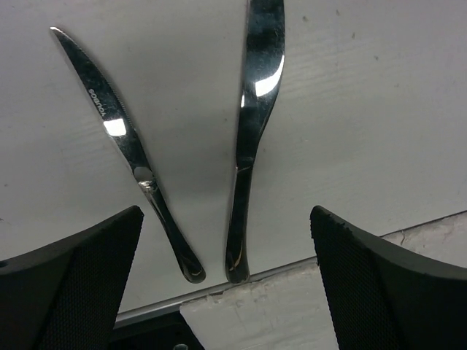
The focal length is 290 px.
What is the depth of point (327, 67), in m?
0.162
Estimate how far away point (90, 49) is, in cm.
14.1
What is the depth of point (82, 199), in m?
0.181
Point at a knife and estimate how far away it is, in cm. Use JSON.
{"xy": [119, 127], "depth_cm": 16.2}
